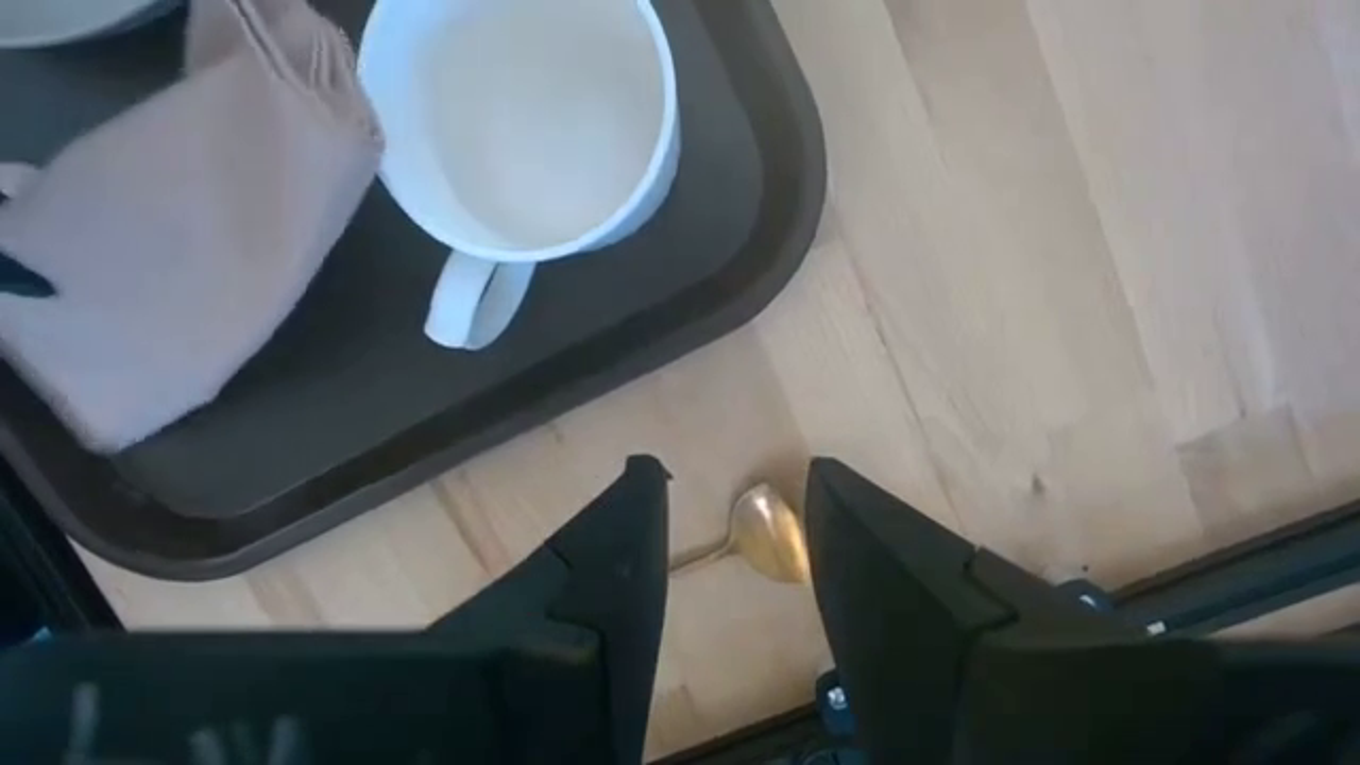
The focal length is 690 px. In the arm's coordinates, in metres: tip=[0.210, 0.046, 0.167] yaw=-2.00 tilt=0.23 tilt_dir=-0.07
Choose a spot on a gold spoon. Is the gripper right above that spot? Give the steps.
Gold spoon: pixel (770, 538)
Spot straight below the gripper: (740, 364)
Gap right in the image ≈ 0.015 m
Gap up in the image ≈ -0.076 m
Image right, in the arm's axes = (cos(yaw), sin(yaw)) = (cos(-2.00), sin(-2.00)) = (-0.416, -0.909)
Image up, in the arm's axes = (-sin(yaw), cos(yaw)) = (0.909, -0.416)
Move = gap right × image right + gap up × image up = 0.015 × (-0.416, -0.909) + (-0.076) × (0.909, -0.416) = (-0.075, 0.018) m
Target = tip + move = (0.210, 0.046) + (-0.075, 0.018) = (0.135, 0.064) m
Length of the move = √((-0.075)² + 0.018²) = 0.077 m
Lined up (within 0.02 m)? 0.077 ≥ 0.02, so no
